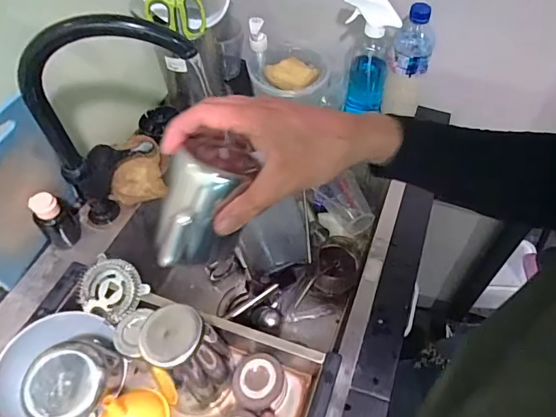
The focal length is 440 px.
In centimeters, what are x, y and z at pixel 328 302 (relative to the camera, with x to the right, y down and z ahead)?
(9.6, 16.5, 79.7)

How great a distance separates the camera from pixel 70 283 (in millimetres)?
621

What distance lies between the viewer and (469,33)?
0.628 metres

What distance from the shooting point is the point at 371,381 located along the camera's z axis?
0.544 meters

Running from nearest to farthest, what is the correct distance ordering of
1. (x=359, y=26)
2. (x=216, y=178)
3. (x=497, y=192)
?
(x=216, y=178), (x=497, y=192), (x=359, y=26)

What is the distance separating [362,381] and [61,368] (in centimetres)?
32.9

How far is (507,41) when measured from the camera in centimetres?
62.8

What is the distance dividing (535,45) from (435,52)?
163mm

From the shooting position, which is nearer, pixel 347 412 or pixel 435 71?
pixel 347 412

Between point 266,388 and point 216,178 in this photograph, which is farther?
point 266,388

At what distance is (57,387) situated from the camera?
0.508 meters

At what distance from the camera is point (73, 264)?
0.638 meters

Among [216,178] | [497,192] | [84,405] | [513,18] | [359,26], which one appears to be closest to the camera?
[216,178]

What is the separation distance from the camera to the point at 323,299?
0.800 m

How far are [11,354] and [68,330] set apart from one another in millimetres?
58

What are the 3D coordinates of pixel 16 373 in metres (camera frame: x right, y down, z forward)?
(-0.287, 0.181, 0.568)

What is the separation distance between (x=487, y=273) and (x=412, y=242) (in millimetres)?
738

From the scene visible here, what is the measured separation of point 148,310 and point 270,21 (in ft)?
1.674

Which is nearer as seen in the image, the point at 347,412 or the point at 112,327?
the point at 347,412

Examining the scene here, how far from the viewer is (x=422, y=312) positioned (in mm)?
1448

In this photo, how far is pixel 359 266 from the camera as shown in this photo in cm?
78.4

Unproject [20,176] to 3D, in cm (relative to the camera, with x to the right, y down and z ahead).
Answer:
(-29.4, -4.2, 55.8)

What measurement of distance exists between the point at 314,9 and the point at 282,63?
11.3cm
